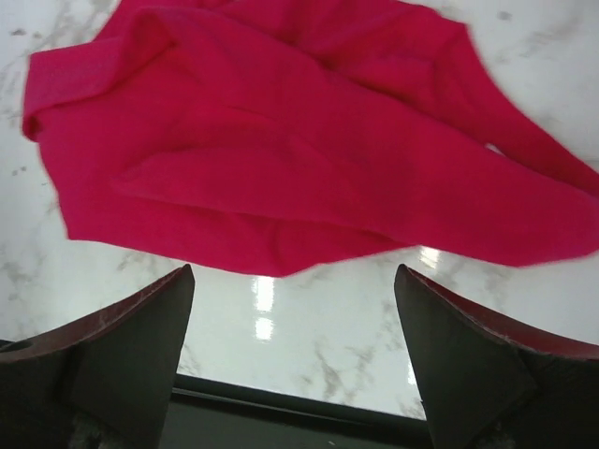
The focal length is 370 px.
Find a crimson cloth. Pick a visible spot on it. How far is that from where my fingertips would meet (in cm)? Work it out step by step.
Where the fingertips would meet: pixel (293, 276), depth ≈ 14.9 cm
Crimson cloth: pixel (277, 137), depth ≈ 25.6 cm
Ahead = object depth - fingertip depth = 25.6 - 14.9 = 10.7 cm
Right of the fingertips ≈ -1.2 cm
Down from the fingertips ≈ -8.2 cm
Straight-line distance = √(ahead² + right² + down²) = √(10.7² + (-1.2)² + (-8.2)²) = 13.5 cm
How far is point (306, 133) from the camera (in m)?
0.255
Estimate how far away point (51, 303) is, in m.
0.367
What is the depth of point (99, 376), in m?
0.079
